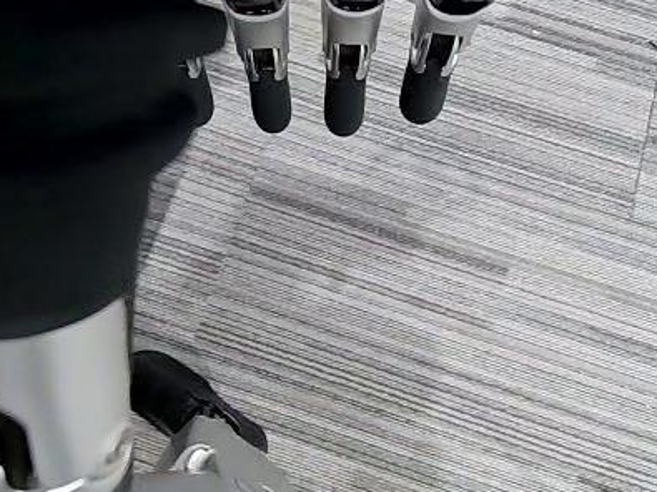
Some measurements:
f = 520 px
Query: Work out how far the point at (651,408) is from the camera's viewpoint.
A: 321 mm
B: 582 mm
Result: B: 582 mm
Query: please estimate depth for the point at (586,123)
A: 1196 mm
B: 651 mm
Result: B: 651 mm
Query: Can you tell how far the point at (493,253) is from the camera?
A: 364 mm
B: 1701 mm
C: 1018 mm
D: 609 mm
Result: D: 609 mm
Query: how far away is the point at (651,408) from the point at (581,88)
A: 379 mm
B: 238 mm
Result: A: 379 mm
